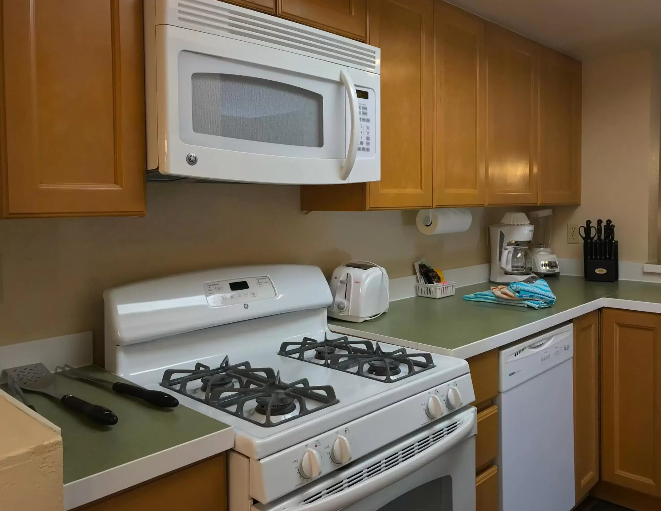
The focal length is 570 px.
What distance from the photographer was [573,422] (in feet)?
6.95

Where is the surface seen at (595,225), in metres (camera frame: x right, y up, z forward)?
(1.40, 0.16, 2.99)

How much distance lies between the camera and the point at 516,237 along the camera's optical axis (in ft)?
8.69

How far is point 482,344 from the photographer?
1.63 meters

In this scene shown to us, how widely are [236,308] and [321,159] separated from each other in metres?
0.47

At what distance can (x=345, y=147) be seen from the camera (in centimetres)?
157

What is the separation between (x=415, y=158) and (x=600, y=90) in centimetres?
157

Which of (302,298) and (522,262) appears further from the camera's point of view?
(522,262)

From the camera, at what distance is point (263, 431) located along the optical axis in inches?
41.3

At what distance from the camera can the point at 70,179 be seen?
3.72ft

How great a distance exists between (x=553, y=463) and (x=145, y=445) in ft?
5.05

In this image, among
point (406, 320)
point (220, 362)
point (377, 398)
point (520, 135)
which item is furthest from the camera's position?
point (520, 135)

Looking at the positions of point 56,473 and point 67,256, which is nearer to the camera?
point 56,473

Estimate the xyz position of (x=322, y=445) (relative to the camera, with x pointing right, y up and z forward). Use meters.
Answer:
(-0.02, -0.37, 1.09)

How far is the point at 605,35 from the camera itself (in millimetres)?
2499

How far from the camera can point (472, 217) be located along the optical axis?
2.76 m

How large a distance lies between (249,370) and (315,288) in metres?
0.47

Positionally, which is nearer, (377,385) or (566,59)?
(377,385)

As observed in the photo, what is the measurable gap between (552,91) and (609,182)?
60 centimetres

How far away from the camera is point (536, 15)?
2217mm

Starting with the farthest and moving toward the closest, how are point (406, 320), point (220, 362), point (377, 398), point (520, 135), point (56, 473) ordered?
point (520, 135), point (406, 320), point (220, 362), point (377, 398), point (56, 473)

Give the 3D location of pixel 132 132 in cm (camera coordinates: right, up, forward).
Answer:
(-43, 27, 122)

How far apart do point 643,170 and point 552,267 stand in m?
0.64
